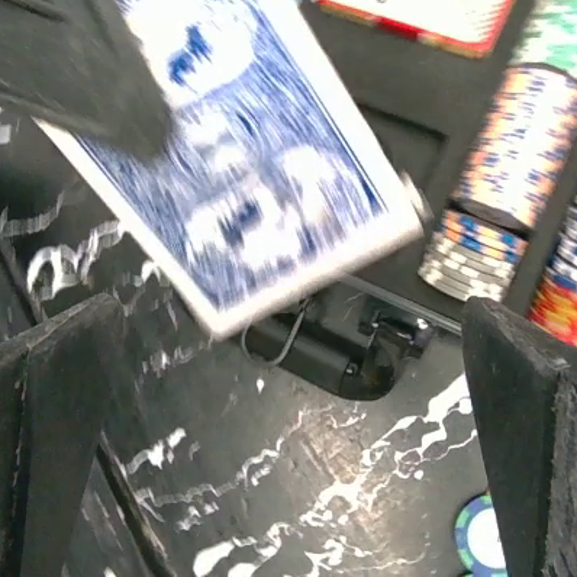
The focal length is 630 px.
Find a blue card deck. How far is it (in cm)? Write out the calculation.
Location: (271, 206)
Opposite edges: (95, 192), (323, 57)
Apparent size = √((323 − 95)² + (192 − 57)²) = 265 px
Physical size ≈ 6.4 cm
Distance = focal length × physical size ÷ apparent size = 630 × 6.4 ÷ 265 = 15.2 cm
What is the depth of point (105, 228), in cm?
39.4
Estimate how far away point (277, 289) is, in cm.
16.6
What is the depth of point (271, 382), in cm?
35.3
